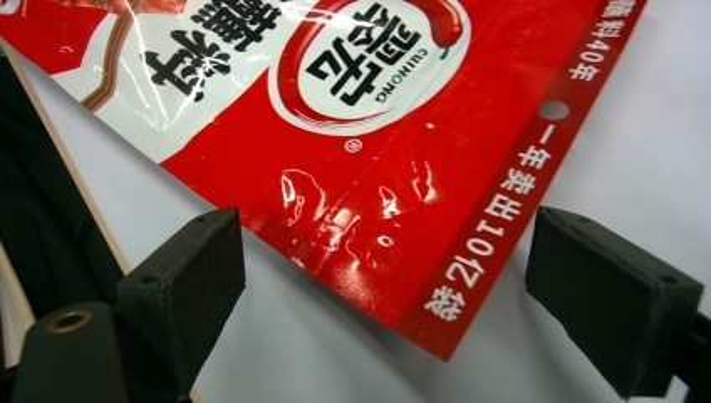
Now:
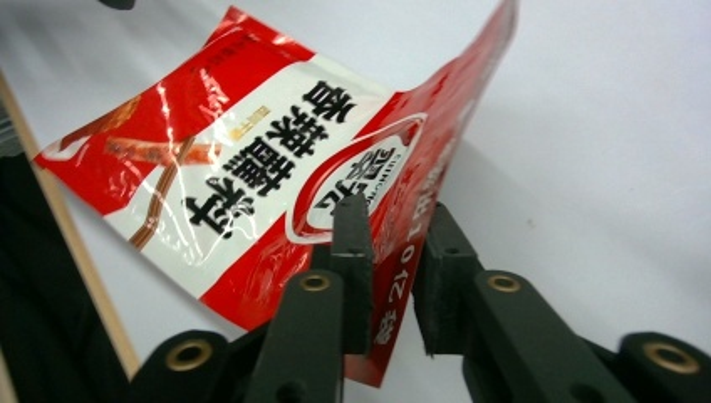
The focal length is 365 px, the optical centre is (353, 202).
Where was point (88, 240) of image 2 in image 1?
[49, 113]
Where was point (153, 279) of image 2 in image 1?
[119, 152]
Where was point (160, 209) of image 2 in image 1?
[115, 65]
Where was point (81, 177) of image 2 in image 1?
[25, 32]
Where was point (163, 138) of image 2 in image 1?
out of view
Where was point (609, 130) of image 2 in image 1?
out of view
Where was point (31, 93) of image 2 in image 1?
out of view
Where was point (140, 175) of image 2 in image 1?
[89, 26]
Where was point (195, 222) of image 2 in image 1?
[158, 81]
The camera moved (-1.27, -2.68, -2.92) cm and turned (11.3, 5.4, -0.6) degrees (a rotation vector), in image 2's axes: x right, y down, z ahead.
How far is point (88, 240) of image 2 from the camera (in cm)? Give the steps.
Match in image 1: (49, 113)
Lens distortion: small
With the camera's turn undone = (49, 113) rotated by (-11.3, -5.4, 0.6) degrees = (-3, 179)
Parallax in x = -3 - 88 = -91 px
Pixels from centre = -3 - 353 = -356 px
Depth = (focal length · move right - pixels from centre · move ahead) / parallax = (365 · (-1.27) - (-356) · (-2.92)) / (-91) = (-463.55 - 1039.52) / (-91) = -1503.07 / (-91) = 16.5 cm
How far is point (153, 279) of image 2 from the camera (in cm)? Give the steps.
Match in image 1: (119, 152)
Lens distortion: small
With the camera's turn undone = (119, 152) rotated by (-11.3, -5.4, 0.6) degrees = (70, 221)
Parallax in x = 70 - 153 = -83 px
Pixels from centre = 70 - 353 = -283 px
Depth = (focal length · move right - pixels from centre · move ahead) / parallax = (365 · (-1.27) - (-283) · (-2.92)) / (-83) = (-463.55 - 826.36) / (-83) = -1289.91 / (-83) = 15.5 cm
